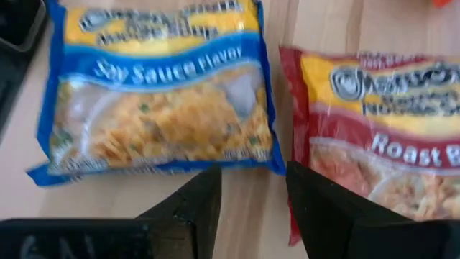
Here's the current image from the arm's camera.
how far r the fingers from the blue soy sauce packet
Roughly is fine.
approximately 2 inches

